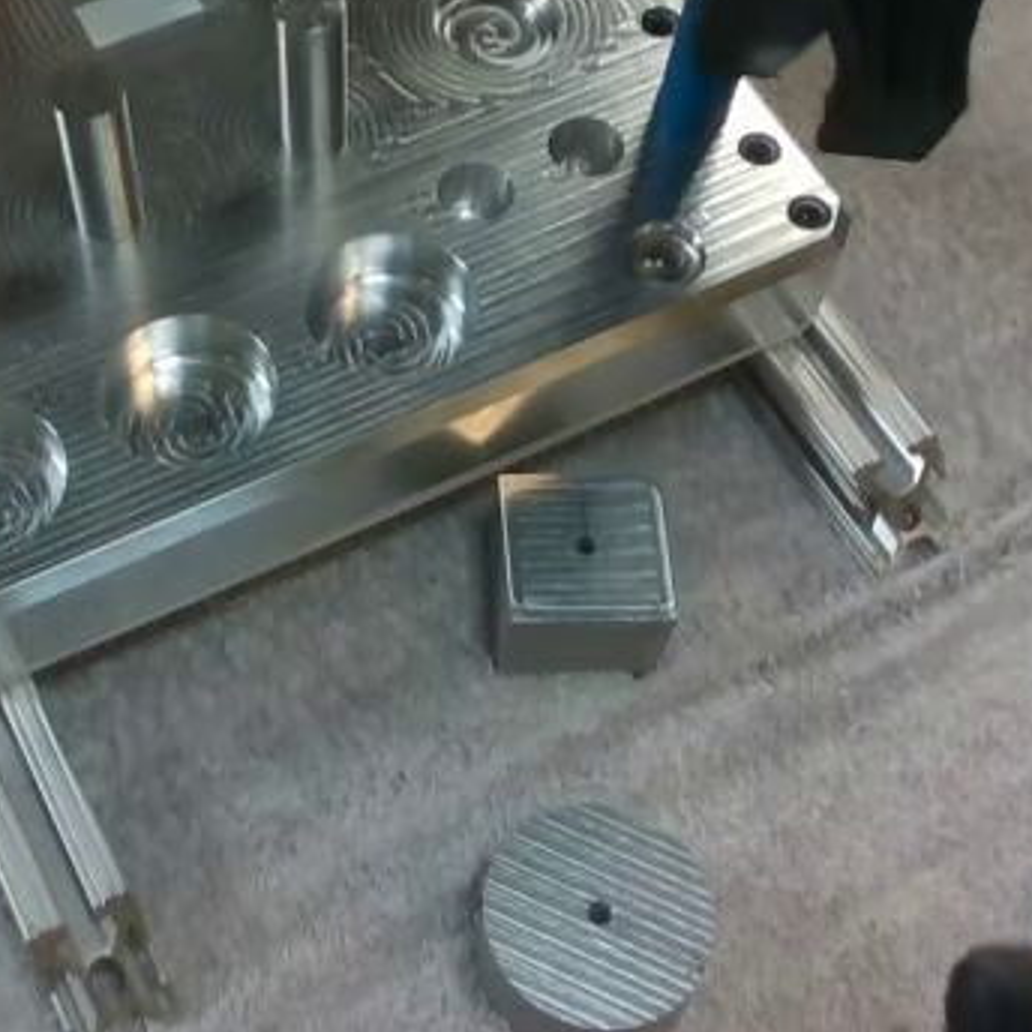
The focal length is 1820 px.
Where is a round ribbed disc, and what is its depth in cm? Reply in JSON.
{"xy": [601, 910], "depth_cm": 38.6}
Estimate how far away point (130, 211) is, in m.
0.43
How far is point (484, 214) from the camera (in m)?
0.44
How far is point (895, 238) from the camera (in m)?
0.51
